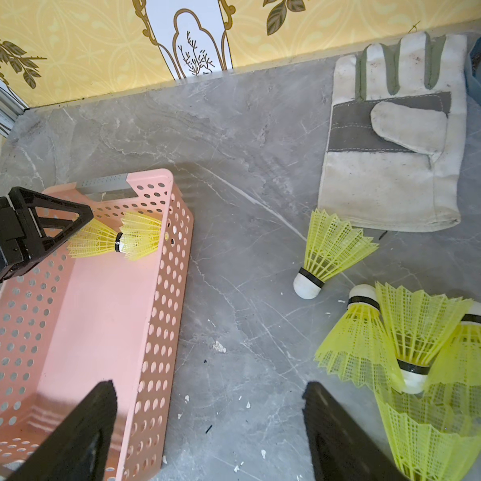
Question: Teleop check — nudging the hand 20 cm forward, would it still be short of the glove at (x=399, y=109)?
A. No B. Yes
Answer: B. Yes

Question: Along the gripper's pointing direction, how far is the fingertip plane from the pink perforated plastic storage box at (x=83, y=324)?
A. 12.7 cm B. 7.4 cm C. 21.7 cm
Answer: C. 21.7 cm

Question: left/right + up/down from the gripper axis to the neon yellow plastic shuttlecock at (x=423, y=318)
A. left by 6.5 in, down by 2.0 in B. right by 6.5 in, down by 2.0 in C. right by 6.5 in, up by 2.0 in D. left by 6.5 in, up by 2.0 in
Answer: B. right by 6.5 in, down by 2.0 in

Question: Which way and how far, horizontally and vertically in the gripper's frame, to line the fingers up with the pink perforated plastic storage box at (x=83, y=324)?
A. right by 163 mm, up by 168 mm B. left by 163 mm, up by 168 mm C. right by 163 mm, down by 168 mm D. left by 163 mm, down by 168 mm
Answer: D. left by 163 mm, down by 168 mm

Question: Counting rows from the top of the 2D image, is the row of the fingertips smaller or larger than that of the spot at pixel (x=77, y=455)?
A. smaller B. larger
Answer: A. smaller

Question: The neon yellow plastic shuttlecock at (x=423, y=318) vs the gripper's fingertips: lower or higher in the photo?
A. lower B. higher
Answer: B. higher

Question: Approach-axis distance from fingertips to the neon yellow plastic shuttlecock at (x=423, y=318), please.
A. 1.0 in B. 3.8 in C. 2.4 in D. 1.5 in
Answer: B. 3.8 in

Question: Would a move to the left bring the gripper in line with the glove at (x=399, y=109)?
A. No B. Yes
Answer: A. No

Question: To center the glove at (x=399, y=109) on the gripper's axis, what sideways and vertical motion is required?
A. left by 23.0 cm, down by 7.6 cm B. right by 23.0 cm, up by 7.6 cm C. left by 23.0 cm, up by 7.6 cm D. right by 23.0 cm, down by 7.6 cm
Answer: B. right by 23.0 cm, up by 7.6 cm

